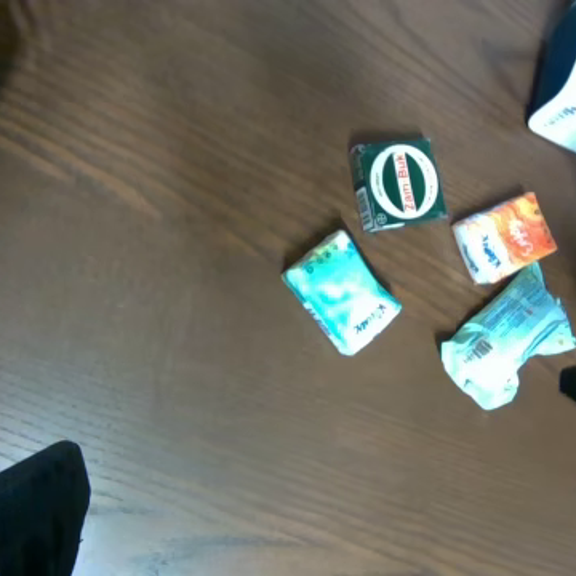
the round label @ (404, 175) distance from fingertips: 32.5 cm.
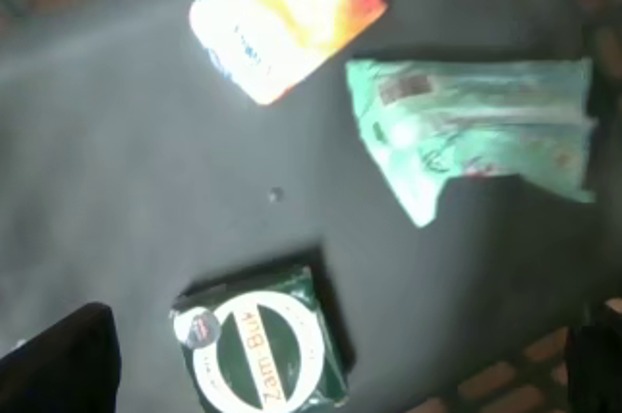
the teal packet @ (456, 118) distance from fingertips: 20.0 cm.
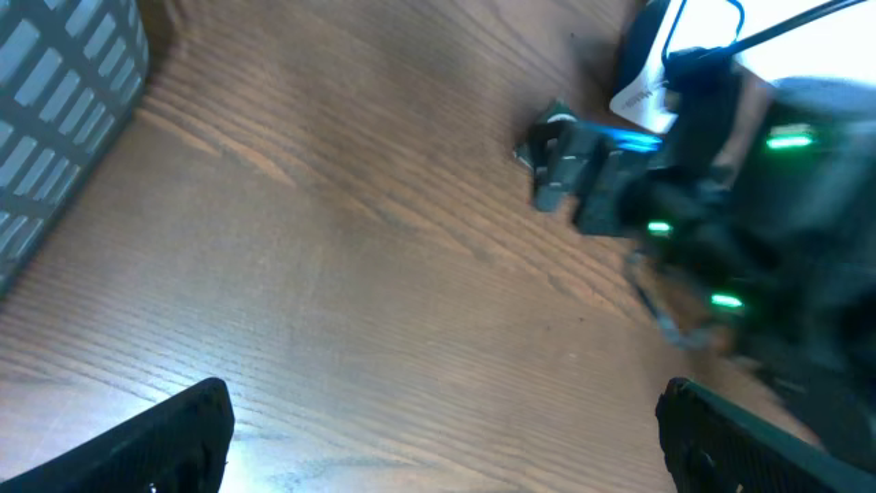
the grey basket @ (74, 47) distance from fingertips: 23.3 cm.
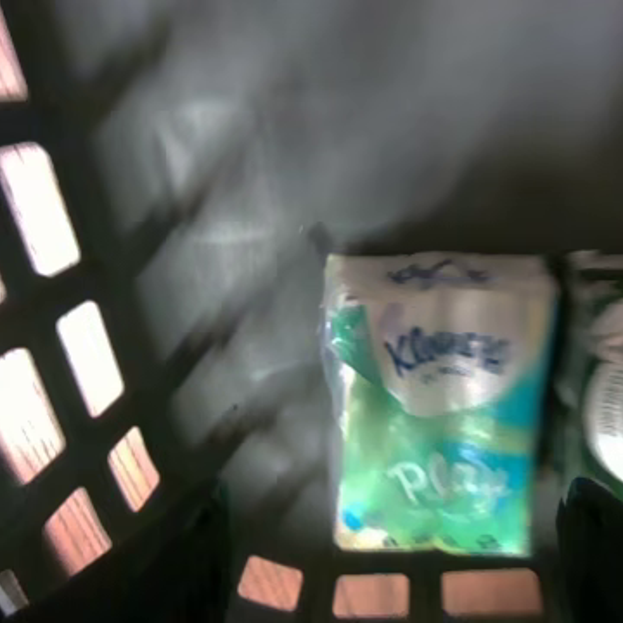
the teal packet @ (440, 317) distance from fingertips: 4.3 cm.
